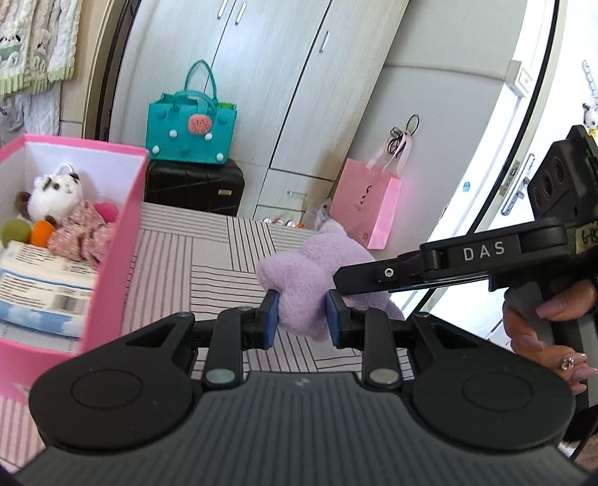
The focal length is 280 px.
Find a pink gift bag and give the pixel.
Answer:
(364, 208)

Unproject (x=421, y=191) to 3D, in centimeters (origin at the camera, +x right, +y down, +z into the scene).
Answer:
(39.5, -12.7, 84.9)

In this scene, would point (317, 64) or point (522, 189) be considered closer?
point (522, 189)

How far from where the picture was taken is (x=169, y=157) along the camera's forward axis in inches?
33.89

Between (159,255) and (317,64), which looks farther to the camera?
(317,64)

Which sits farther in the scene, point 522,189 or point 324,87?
point 324,87

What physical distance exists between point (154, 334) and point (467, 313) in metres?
1.251

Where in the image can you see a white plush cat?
(56, 193)

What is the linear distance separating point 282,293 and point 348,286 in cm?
3.9

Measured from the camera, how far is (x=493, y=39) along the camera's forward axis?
56.0cm

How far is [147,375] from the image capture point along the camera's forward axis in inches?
2.06

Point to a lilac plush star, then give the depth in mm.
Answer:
[307, 277], 153 mm

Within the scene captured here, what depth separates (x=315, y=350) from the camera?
0.291 metres

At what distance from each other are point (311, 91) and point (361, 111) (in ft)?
0.884

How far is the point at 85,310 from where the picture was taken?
6.83 inches

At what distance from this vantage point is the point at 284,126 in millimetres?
1122

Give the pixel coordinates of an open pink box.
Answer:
(123, 239)

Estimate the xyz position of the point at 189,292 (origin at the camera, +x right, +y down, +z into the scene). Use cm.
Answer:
(-12.7, 7.0, 29.4)

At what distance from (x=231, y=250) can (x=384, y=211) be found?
0.656 m

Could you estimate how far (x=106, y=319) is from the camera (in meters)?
0.155

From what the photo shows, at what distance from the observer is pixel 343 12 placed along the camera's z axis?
89.1 cm
